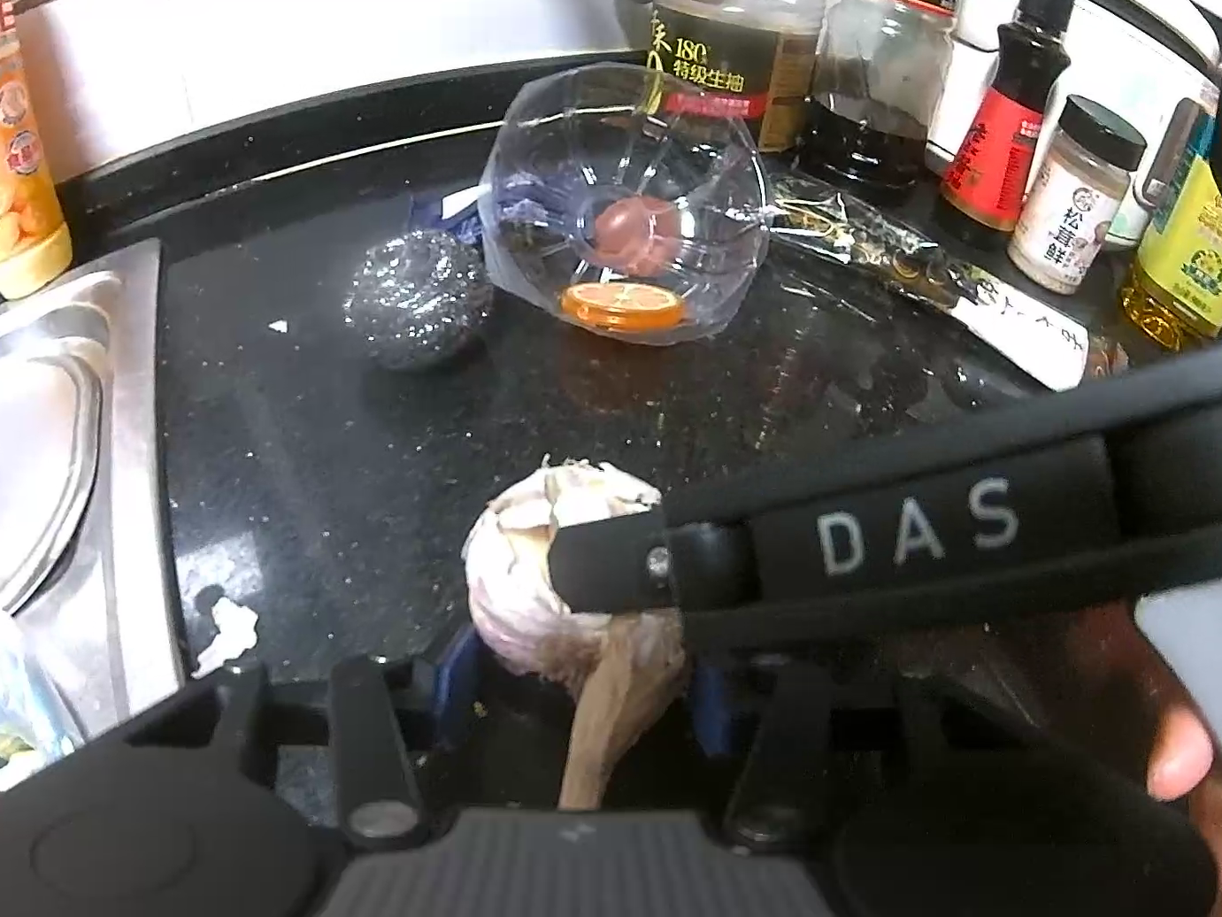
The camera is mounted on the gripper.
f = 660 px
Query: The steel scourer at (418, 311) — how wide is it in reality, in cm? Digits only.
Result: 5.0
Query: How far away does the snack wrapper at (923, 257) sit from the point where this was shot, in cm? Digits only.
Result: 27.3
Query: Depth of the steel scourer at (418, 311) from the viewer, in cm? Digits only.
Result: 21.8
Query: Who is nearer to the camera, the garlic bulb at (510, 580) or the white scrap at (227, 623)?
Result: garlic bulb
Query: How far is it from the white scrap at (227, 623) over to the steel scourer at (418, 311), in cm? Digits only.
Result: 12.0
